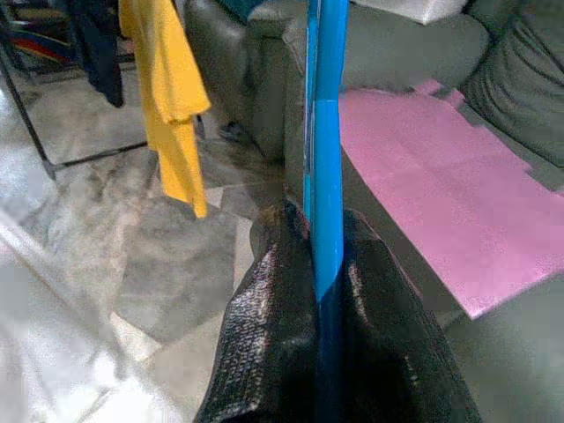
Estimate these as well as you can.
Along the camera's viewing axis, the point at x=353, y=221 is 0.078 m out.
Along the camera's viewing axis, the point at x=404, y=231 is 0.571 m out.
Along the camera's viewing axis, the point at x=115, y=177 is 1.171 m out.
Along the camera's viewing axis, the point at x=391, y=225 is 0.601 m out.
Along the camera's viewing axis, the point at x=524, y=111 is 0.835 m out.
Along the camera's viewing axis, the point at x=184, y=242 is 1.002 m out.
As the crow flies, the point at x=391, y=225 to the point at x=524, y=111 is 0.517 m.
